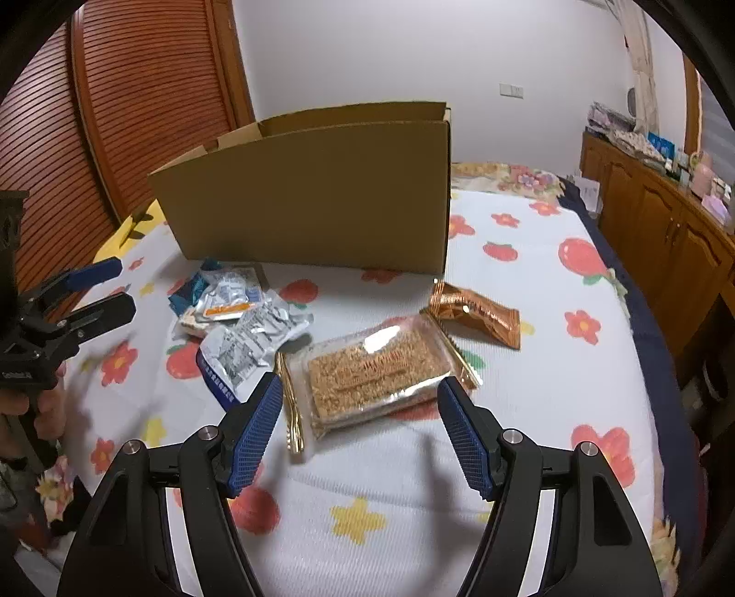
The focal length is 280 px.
The depth of the cardboard box located at x=317, y=198 is 8 inches.
The estimated depth of the floral tabletop located at x=528, y=413 from the camera is 5 inches.
From the camera's viewpoint, the farther of the surface at x=302, y=413 and the copper foil packet located at x=478, y=315 is the copper foil packet located at x=478, y=315.
